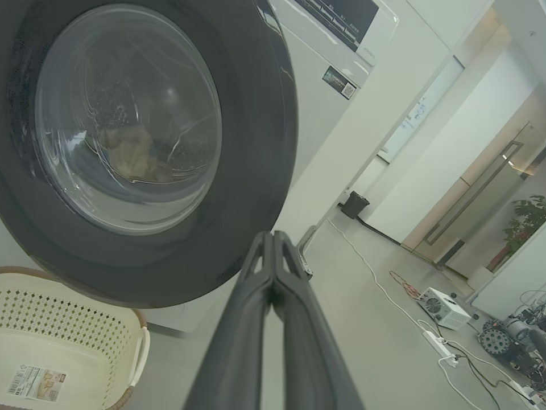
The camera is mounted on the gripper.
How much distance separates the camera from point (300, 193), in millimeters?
Approx. 1350 mm
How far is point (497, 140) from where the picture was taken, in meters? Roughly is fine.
Approx. 3.70 m
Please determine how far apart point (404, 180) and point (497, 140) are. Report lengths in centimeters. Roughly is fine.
Approx. 142 cm
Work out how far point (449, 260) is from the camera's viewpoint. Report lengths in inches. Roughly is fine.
Approx. 172 in
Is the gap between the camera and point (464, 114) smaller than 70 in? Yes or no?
No
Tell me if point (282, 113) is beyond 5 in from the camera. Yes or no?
Yes
